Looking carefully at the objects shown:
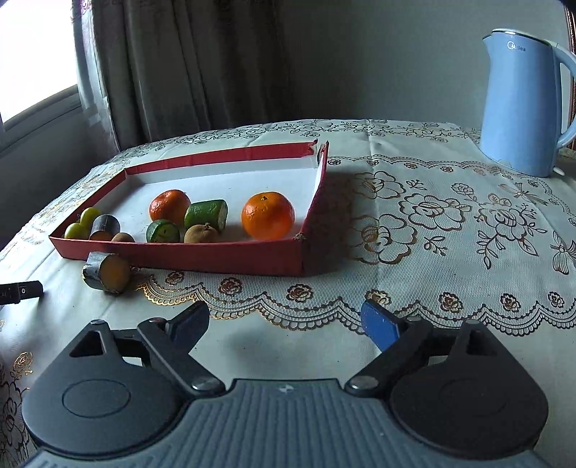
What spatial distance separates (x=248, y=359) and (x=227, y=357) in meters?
0.013

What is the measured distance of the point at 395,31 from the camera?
28.95 inches

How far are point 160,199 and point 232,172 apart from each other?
0.124 metres

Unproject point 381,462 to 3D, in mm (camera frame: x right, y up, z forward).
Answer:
(17, -38, 32)

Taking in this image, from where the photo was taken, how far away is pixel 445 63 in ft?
2.274

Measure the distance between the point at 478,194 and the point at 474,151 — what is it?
0.168m

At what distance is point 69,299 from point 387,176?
15.01 inches

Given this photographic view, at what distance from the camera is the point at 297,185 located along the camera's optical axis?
304 mm

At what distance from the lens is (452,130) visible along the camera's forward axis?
44.0 centimetres

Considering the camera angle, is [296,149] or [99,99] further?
[99,99]

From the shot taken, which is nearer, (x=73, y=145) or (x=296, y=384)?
(x=296, y=384)

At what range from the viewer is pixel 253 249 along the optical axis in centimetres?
18.1

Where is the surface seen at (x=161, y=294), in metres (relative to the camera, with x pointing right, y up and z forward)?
(-0.098, -0.044, 0.197)

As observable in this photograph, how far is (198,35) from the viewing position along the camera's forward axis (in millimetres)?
731

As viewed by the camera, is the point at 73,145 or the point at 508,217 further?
the point at 73,145

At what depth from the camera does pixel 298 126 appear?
1.743 ft

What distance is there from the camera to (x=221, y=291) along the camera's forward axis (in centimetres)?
19.3

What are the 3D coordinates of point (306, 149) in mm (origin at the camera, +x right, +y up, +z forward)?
(26, 113, 324)

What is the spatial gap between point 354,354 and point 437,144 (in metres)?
0.396

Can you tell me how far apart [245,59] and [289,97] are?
30.7 cm

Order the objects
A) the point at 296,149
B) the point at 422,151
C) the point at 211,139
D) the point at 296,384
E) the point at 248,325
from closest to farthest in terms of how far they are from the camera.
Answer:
the point at 296,384 → the point at 248,325 → the point at 296,149 → the point at 422,151 → the point at 211,139

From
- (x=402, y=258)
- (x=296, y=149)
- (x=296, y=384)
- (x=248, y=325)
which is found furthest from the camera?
(x=296, y=149)

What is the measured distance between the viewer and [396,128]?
477 mm
